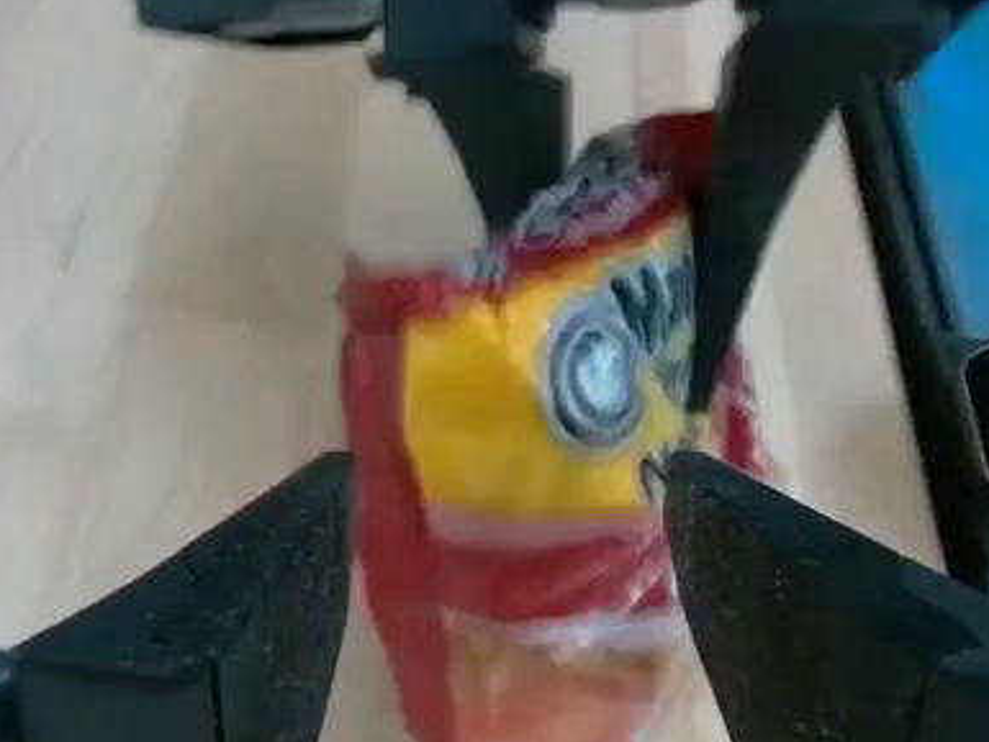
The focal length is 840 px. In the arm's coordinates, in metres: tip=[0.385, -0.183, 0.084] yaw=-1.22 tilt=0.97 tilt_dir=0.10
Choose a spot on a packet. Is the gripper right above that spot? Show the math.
Packet: pixel (553, 409)
Spot straight below the gripper: (468, 519)
Gap right in the picture ≈ 0.006 m
Gap up in the picture ≈ 0.011 m
Picture right, in the arm's axes = (cos(yaw), sin(yaw)) = (cos(-1.22), sin(-1.22)) = (0.344, -0.939)
Picture up, in the arm's axes = (-sin(yaw), cos(yaw)) = (0.939, 0.344)
Move = gap right * picture right + gap up * picture up = 0.006 * (0.344, -0.939) + 0.011 * (0.939, 0.344) = (0.012, -0.002) m
Goal = tip + move = (0.385, -0.183) + (0.012, -0.002) = (0.397, -0.185) m
Length of the move = sqrt(0.012^2 + (-0.002)^2) = 0.012 m
Lined up (within 0.02 m)? 0.012 < 0.02, so yes
